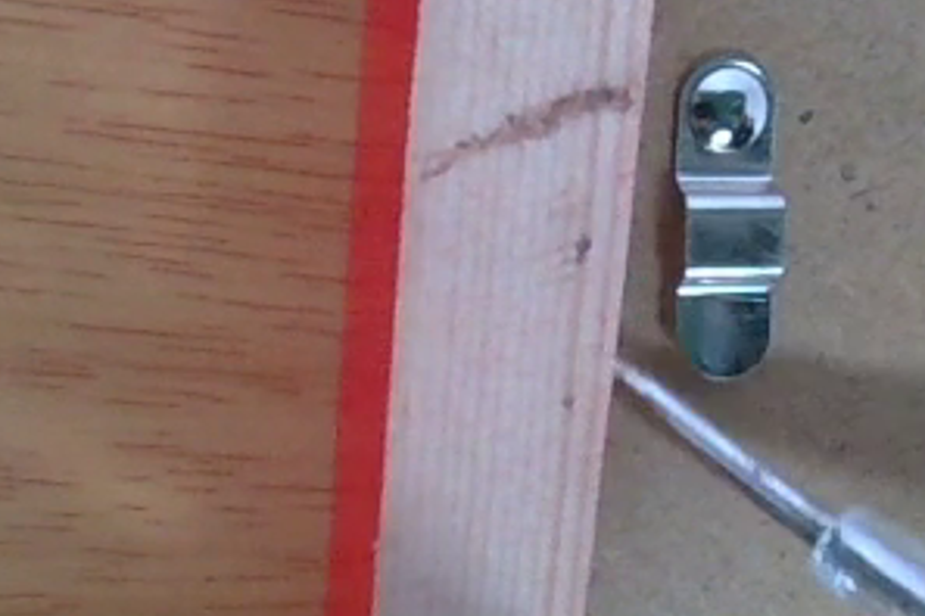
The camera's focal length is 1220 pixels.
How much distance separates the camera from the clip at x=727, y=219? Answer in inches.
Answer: The clip at x=727, y=219 is at a depth of 3.6 in.
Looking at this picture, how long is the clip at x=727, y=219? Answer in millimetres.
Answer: At full length, the clip at x=727, y=219 measures close to 24 mm.
